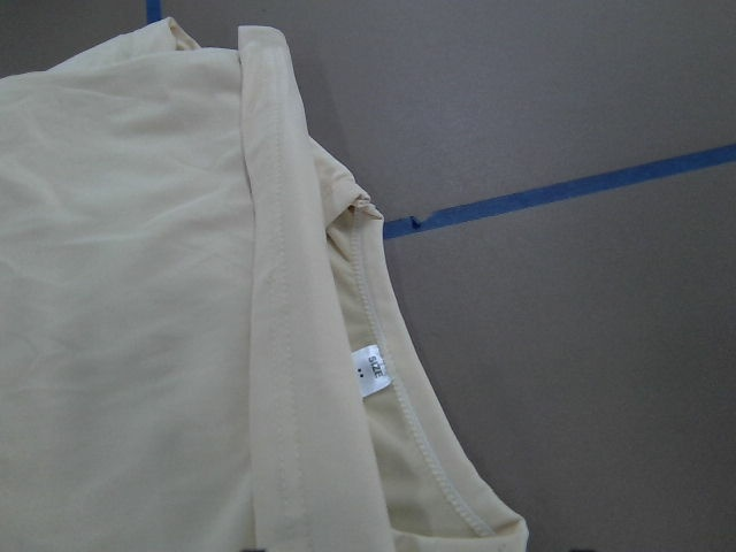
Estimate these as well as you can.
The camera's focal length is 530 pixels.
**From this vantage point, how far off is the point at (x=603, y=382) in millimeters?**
Roughly 231 mm.

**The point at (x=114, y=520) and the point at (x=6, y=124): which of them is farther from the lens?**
The point at (x=6, y=124).

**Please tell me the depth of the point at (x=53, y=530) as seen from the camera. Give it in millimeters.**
Roughly 214 mm.

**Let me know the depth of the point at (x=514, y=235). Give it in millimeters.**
Roughly 266 mm.

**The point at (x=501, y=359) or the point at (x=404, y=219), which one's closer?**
The point at (x=501, y=359).

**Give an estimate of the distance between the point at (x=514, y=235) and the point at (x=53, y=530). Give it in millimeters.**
Roughly 241 mm.

